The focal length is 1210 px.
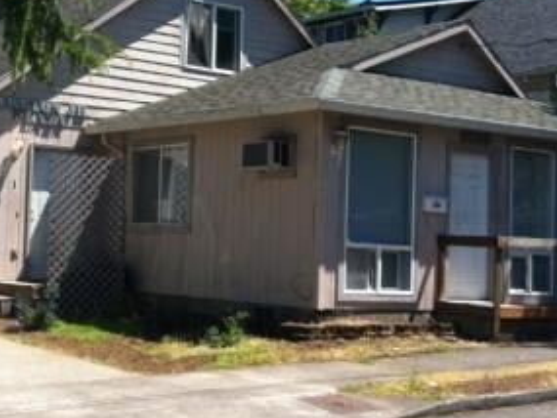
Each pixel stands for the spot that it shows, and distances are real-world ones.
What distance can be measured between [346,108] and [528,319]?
4.26m

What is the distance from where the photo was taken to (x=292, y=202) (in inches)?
620

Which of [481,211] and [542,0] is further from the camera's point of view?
[542,0]

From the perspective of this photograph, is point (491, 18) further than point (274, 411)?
Yes

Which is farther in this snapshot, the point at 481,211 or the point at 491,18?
the point at 491,18

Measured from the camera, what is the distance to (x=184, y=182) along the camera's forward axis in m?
17.7

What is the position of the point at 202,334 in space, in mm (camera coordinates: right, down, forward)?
(-1004, 1653, 15990)

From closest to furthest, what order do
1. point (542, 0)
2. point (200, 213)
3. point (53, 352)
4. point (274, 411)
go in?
point (274, 411) → point (53, 352) → point (200, 213) → point (542, 0)

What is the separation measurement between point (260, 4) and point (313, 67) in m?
3.75

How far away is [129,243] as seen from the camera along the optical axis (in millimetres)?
18769

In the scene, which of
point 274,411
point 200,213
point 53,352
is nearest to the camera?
point 274,411

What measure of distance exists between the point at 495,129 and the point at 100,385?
7.31 metres

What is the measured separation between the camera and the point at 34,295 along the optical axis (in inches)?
677

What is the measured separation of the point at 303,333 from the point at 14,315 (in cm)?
466

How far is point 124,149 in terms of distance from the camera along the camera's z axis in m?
19.1

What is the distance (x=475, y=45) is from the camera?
19693mm

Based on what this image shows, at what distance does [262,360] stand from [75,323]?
4393 mm

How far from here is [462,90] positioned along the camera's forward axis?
18951 millimetres

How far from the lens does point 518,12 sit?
29.5 metres

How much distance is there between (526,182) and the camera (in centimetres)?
1814

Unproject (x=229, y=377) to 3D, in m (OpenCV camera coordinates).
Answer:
(-0.51, 1.75, 12.64)

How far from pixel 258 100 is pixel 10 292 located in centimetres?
477

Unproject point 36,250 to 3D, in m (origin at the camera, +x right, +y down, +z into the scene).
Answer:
(-3.79, 0.66, 18.93)
